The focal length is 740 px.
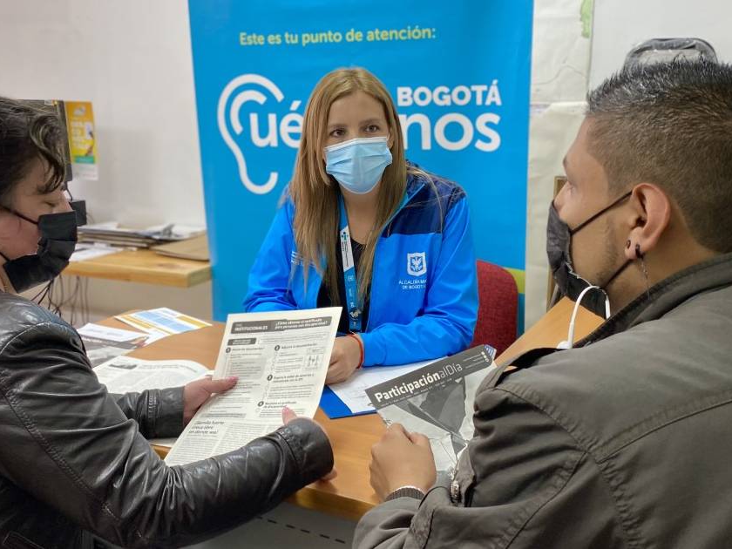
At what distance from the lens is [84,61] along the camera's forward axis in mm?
3664

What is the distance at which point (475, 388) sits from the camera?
150cm

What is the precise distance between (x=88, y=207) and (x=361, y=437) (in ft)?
9.50

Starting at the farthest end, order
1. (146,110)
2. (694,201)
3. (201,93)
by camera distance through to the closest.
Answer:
(146,110) > (201,93) > (694,201)

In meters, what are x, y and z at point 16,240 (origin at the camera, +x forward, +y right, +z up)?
(1.22, -0.58, 0.06)

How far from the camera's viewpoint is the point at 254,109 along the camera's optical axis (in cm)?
276

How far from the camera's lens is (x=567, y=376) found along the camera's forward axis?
75cm

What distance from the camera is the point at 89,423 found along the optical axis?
1058 millimetres

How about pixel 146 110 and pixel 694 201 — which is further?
pixel 146 110

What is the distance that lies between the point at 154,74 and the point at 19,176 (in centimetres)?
247

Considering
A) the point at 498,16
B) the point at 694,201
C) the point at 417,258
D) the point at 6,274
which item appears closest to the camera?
the point at 694,201

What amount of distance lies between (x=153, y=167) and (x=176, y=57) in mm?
544

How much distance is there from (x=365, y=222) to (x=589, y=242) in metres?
1.06

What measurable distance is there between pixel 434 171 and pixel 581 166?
160 cm

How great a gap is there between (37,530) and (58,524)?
0.04 metres

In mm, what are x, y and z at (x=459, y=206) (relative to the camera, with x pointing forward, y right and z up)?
(1985, 251, 181)

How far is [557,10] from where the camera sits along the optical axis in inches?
105

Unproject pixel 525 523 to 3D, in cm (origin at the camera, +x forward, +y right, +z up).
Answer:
(74, 16, -25)

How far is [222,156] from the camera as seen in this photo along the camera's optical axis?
9.44ft

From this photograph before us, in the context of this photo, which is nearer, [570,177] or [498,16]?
[570,177]

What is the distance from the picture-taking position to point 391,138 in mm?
1984

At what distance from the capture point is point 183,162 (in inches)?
139
